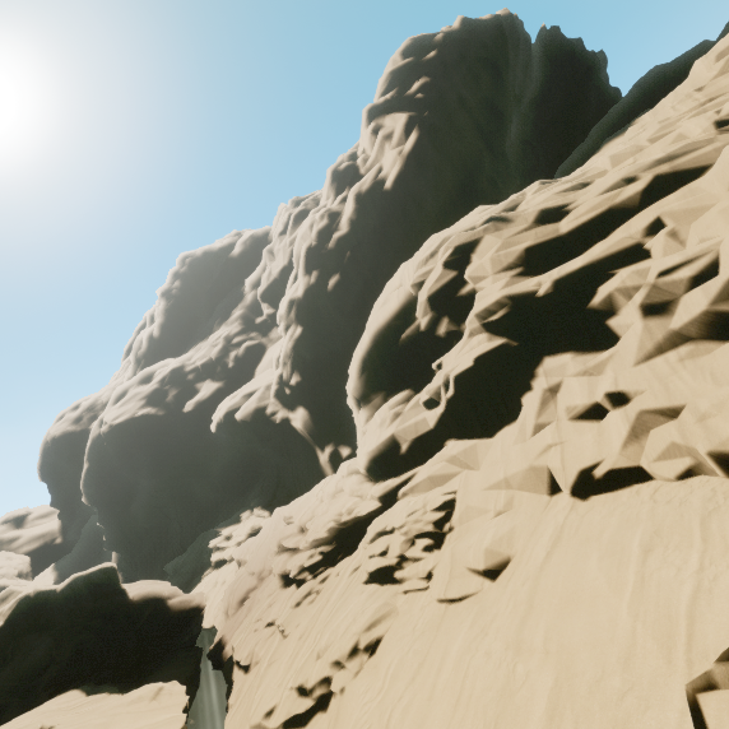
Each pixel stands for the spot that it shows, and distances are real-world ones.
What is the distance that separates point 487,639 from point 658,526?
14.6 feet

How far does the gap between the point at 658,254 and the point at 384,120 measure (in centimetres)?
3558

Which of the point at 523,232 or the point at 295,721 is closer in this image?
the point at 295,721

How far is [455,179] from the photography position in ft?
119

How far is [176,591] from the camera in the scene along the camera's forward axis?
879 inches

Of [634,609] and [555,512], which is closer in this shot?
[634,609]

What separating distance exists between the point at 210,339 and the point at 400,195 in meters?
45.0

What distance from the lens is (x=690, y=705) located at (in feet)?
16.2

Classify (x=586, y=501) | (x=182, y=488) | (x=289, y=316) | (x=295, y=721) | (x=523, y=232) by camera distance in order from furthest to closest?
(x=182, y=488) > (x=289, y=316) > (x=523, y=232) > (x=295, y=721) > (x=586, y=501)

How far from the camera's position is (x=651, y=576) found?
272 inches

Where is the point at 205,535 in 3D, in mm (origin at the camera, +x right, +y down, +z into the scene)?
(-18526, 20060, 47708)

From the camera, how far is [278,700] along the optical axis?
45.3ft

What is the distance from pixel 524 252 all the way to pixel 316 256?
30508 millimetres

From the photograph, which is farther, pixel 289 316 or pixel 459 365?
pixel 289 316

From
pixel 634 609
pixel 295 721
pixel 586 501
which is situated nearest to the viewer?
pixel 634 609

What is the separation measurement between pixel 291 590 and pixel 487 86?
4574 cm

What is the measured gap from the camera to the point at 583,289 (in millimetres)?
12991

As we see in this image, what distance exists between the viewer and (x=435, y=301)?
19.1 m

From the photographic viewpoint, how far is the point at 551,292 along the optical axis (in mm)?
13525

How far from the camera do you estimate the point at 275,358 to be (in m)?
47.0

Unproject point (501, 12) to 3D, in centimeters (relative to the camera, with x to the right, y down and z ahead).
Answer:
(1430, -3669, 4314)

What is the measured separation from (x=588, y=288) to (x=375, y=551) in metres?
12.5

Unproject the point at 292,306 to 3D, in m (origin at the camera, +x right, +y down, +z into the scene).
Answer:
(-7.65, -6.15, 43.93)
